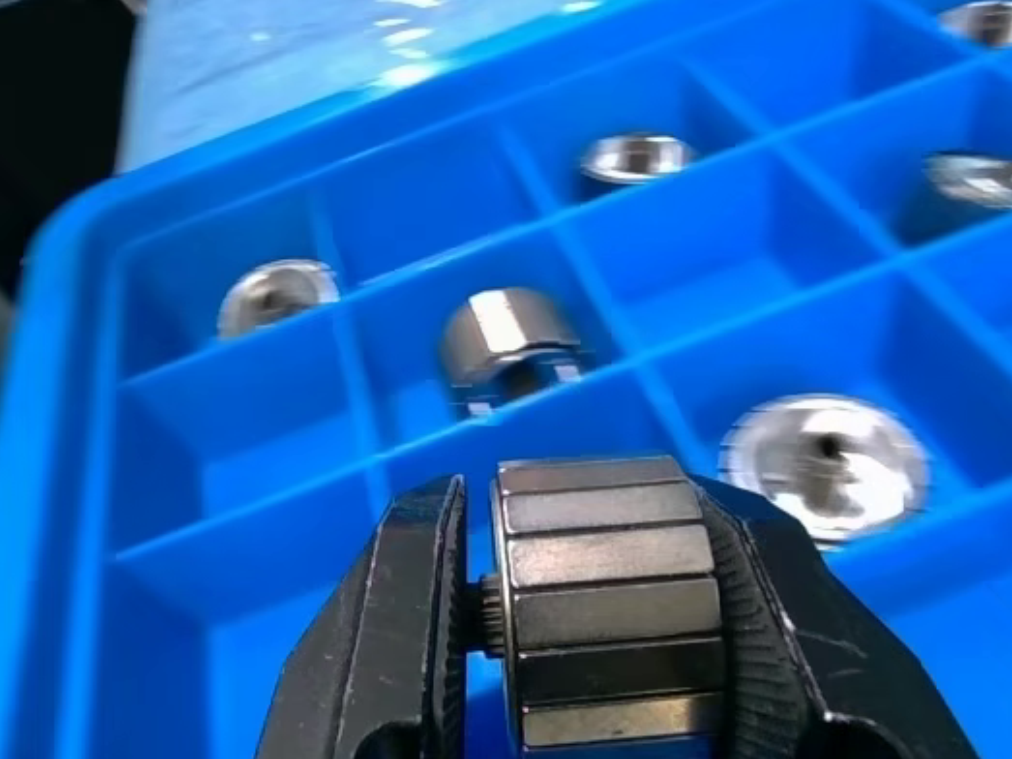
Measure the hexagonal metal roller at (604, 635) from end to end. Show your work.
Actual span ≈ 3.3 cm
Edge pixels: (586, 462), (617, 757)
Span in pixels = √((617 − 586)² + (757 − 462)²) = 297 px
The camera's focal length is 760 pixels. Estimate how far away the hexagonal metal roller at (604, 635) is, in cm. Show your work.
Depth = focal length × actual span ÷ span in pixels = 760 × 3.3 ÷ 297 = 8.4 cm
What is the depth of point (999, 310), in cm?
15.0
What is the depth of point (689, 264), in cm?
18.0
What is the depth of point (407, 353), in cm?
17.7
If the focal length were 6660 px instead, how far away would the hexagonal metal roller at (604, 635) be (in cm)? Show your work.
Depth = focal length × actual span ÷ span in pixels = 6660 × 3.3 ÷ 297 = 74.0 cm
